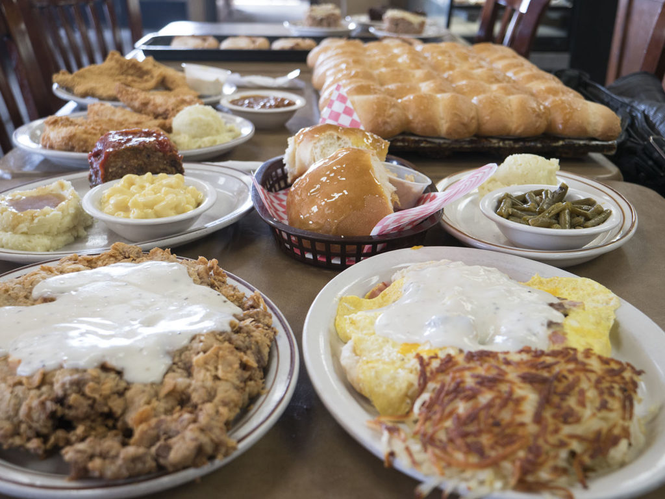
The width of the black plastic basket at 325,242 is 0.16 meters.
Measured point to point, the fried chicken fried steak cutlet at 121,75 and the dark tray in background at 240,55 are 0.28 meters apart.
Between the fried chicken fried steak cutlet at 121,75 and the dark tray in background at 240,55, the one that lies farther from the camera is the dark tray in background.
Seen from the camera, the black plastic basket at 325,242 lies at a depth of 0.61 meters.
